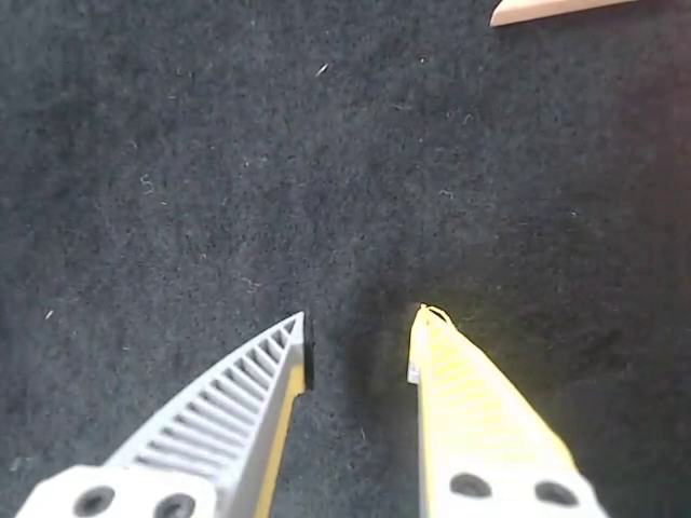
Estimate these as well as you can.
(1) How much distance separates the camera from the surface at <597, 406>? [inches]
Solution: 5.1 in
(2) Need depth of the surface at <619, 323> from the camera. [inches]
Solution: 5.1 in
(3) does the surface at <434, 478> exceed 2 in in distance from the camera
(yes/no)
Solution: Yes
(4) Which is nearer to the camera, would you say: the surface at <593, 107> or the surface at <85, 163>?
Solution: The surface at <593, 107>
